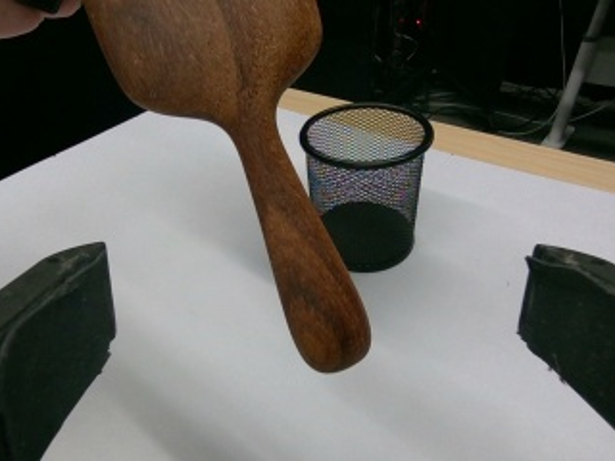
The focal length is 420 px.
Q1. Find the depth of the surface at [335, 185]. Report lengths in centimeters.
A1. Approx. 28.0 cm

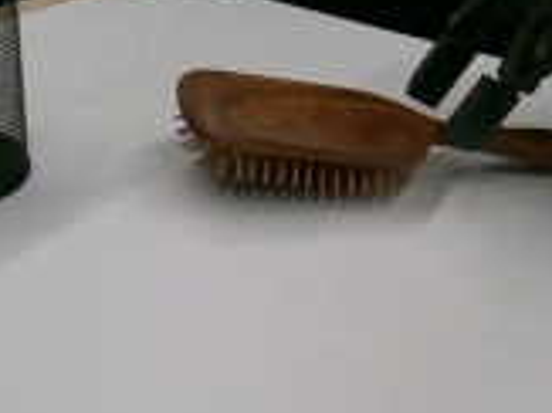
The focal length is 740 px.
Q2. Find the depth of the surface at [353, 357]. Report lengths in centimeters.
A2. Approx. 28.9 cm

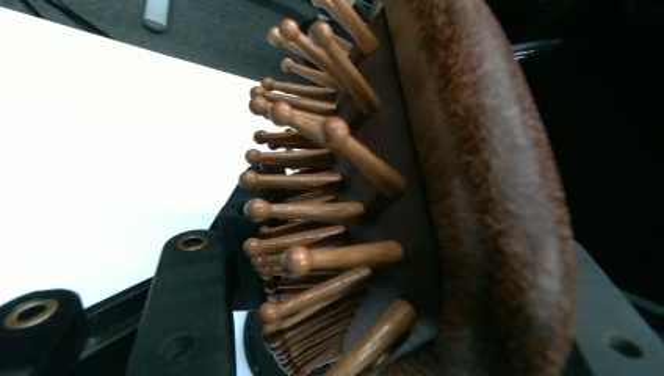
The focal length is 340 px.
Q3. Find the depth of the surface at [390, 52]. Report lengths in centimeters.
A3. Approx. 7.2 cm

